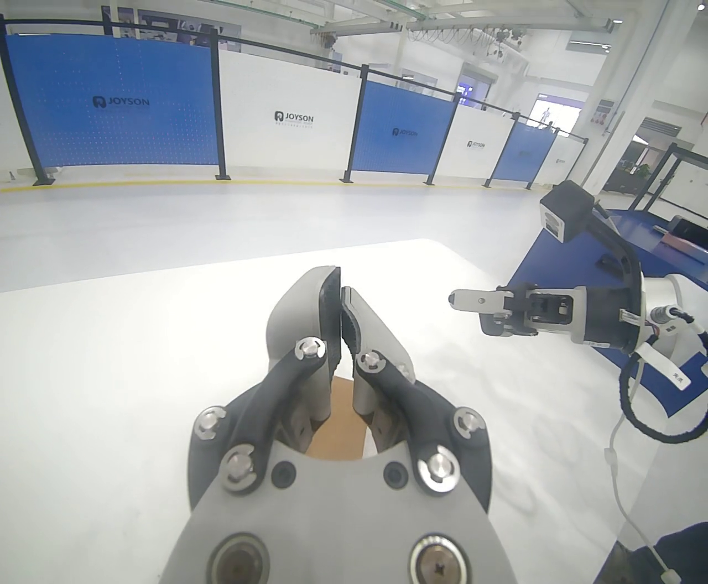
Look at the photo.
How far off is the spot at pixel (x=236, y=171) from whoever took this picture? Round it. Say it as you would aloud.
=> Two hundred sixty centimetres
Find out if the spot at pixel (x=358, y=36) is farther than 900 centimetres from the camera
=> No
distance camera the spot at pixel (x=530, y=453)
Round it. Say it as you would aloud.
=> Thirty centimetres
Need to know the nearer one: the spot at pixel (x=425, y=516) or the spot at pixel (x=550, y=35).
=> The spot at pixel (x=425, y=516)
